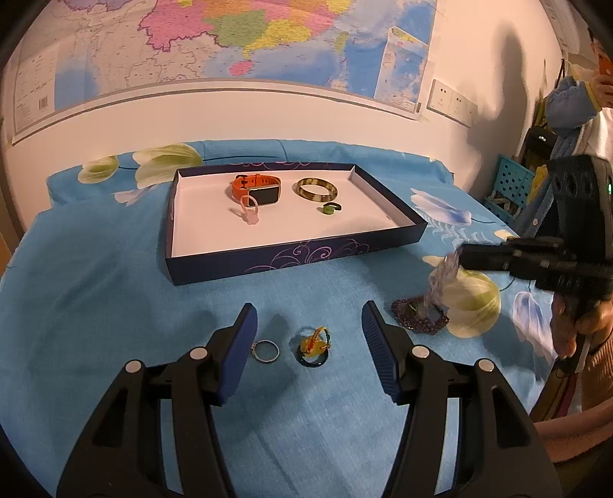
the orange watch at pixel x=256, y=188 depth estimate: 27.4 cm
distant one of the pink clip at pixel x=248, y=210, point x=433, y=112: point x=433, y=112
the blue flowered cloth at pixel x=115, y=307 range from camera: 14.2 cm
camera proximity point x=330, y=386 vs the dark blue tray at pixel x=293, y=254: point x=330, y=386
point x=479, y=258/point x=295, y=167 closer to camera: point x=479, y=258
point x=185, y=222 distance from lens: 24.0 cm
sensor-to-point x=107, y=283 distance: 15.4 cm
point x=469, y=357 camera range: 16.5 cm
